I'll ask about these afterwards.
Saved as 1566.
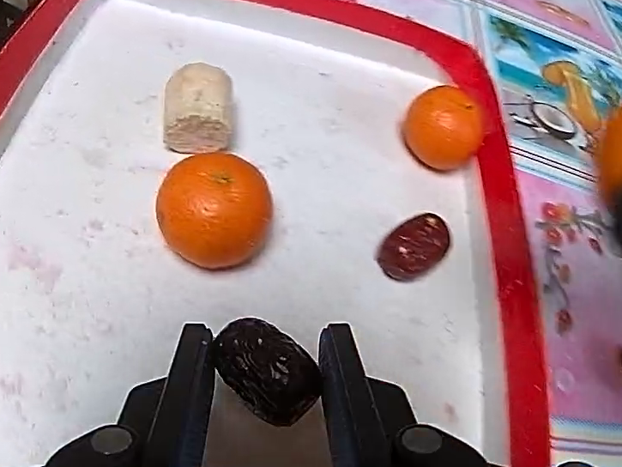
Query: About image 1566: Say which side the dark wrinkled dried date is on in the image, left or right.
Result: right
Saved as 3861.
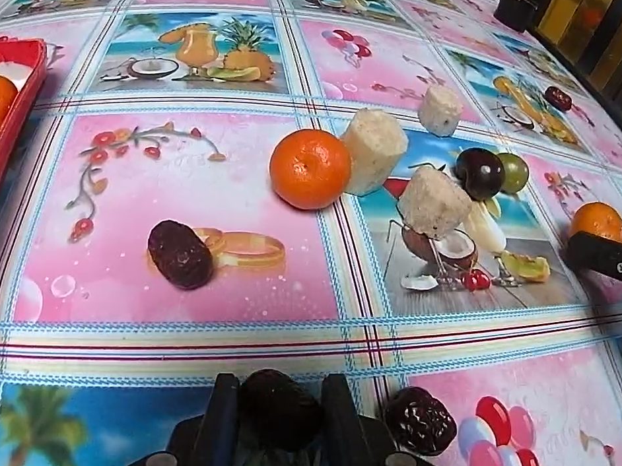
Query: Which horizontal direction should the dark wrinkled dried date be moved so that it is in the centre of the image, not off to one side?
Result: right
